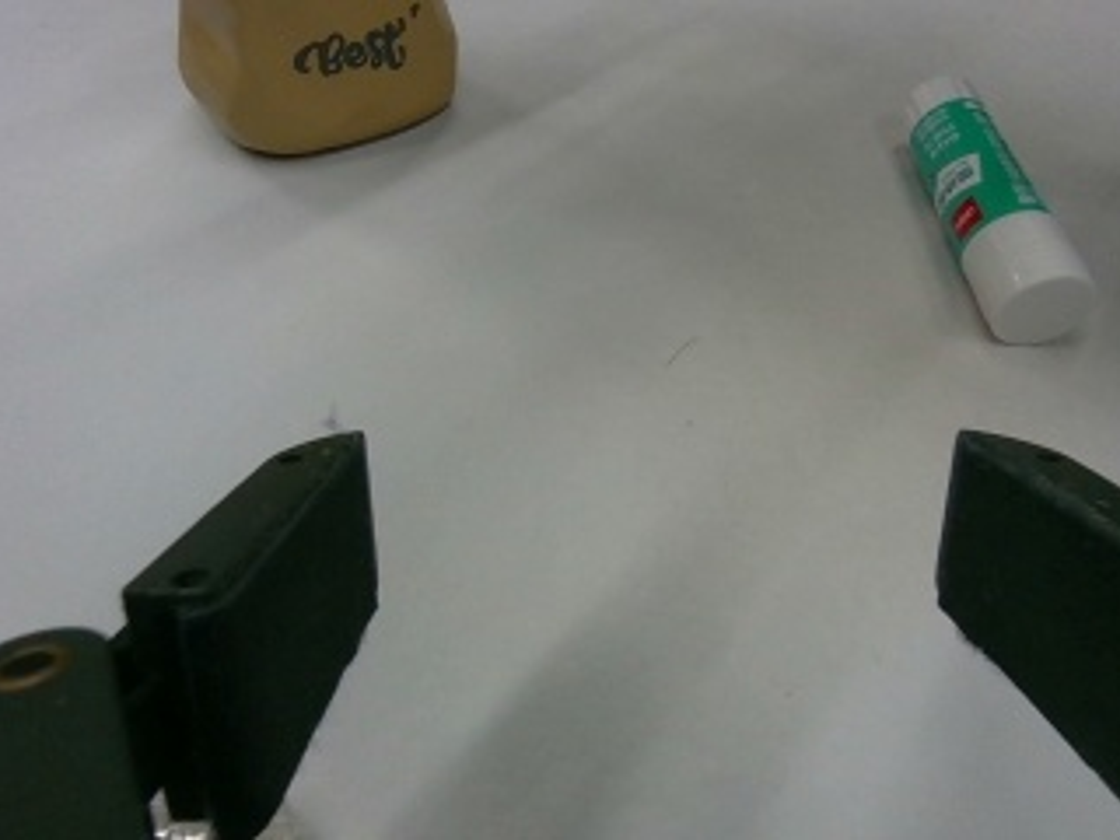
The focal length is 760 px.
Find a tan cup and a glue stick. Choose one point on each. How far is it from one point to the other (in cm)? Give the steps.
Tan cup: at (313, 75), depth: about 21.5 cm
Glue stick: at (1013, 253), depth: about 19.6 cm
Gap in the image plane: about 19.7 cm
Depth gap = 21.5 - 19.6 = 1.9 cm
Total distance = sqrt(gap in the image plane^2 + depth gap^2) = sqrt(19.7^2 + 1.9^2) = 19.8 cm
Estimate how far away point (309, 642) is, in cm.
7.7
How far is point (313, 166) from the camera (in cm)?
23.6
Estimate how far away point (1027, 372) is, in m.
0.202
